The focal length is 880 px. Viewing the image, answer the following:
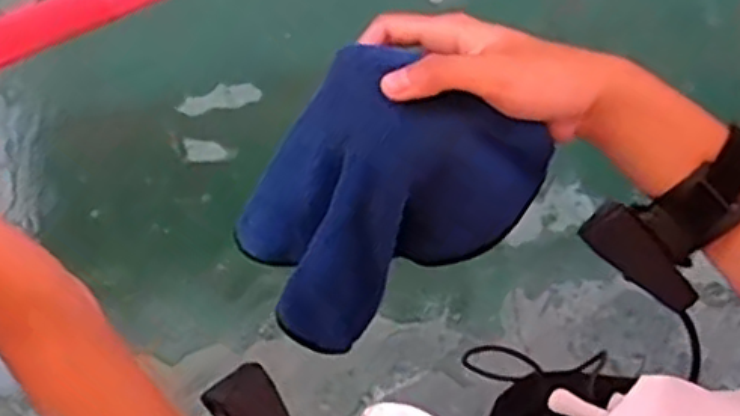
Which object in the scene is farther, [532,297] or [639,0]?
[639,0]

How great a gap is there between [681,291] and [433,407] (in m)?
1.10

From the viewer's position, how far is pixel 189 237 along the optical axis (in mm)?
1703

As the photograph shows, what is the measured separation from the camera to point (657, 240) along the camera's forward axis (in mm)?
498

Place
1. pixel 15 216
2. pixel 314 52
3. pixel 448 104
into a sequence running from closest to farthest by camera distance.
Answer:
pixel 448 104 < pixel 15 216 < pixel 314 52

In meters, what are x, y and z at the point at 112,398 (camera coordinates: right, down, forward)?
(-0.109, 0.080, 0.370)

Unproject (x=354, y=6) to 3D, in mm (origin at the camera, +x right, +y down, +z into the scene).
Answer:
(-33, -433, 1886)

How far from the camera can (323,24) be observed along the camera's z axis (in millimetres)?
1908

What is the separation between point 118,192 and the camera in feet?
5.57

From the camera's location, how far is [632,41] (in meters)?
1.98

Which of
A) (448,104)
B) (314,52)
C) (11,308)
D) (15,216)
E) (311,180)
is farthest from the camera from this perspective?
(314,52)

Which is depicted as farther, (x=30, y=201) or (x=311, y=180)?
(x=30, y=201)

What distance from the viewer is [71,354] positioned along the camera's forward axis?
1.200 ft

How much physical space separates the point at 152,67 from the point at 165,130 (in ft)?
0.85

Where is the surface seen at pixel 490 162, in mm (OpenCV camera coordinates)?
(67, -26, 496)

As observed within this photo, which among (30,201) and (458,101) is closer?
(458,101)

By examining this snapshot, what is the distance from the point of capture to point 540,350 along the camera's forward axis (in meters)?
1.64

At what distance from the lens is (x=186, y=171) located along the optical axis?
172.4cm

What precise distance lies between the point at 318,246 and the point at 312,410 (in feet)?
3.60

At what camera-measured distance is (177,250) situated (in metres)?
1.69

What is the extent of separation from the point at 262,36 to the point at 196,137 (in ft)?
1.09

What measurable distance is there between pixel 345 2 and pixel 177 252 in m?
0.65

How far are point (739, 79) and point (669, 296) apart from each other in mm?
1516
